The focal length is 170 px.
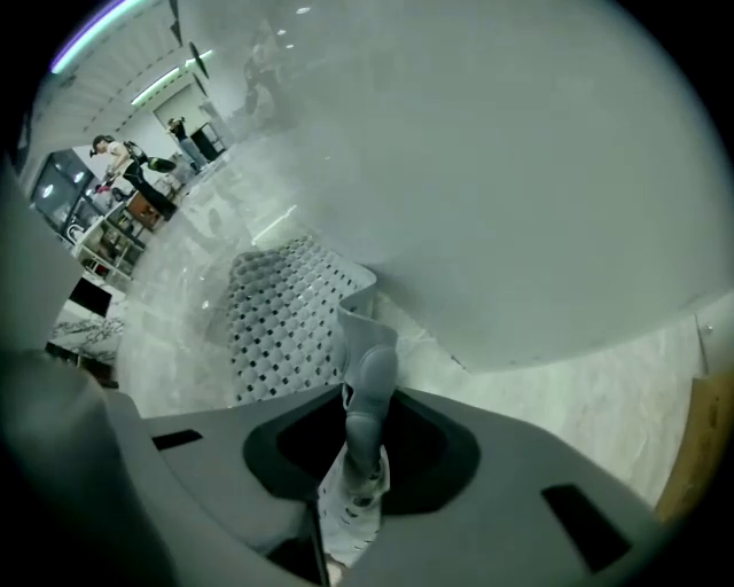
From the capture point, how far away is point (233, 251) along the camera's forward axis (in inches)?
18.78

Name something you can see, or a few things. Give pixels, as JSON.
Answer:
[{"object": "bath mat", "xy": [280, 322]}, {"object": "white bathtub", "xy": [517, 171]}]

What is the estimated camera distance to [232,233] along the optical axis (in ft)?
1.698

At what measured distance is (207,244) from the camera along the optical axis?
547mm
